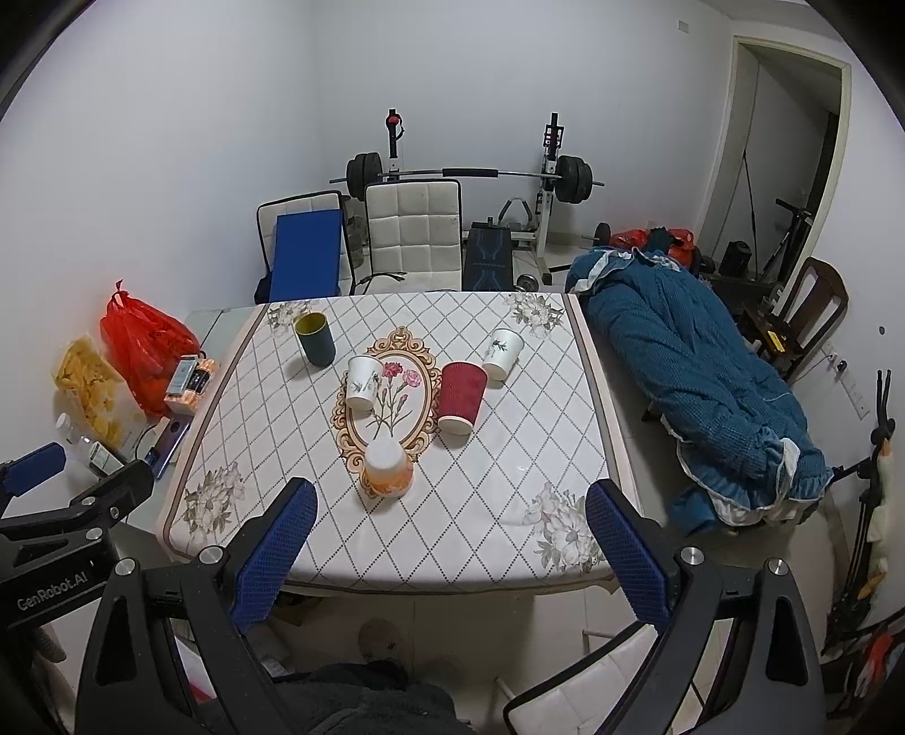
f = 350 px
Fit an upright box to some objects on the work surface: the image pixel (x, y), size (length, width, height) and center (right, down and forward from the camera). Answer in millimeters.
- orange and white cup: [388, 469]; [70, 65, 93]; [-98, 166, 521] mm
- red paper cup: [464, 384]; [110, 78, 80]; [16, 62, 625] mm
- white paper cup: [364, 373]; [89, 61, 66]; [-169, 39, 657] mm

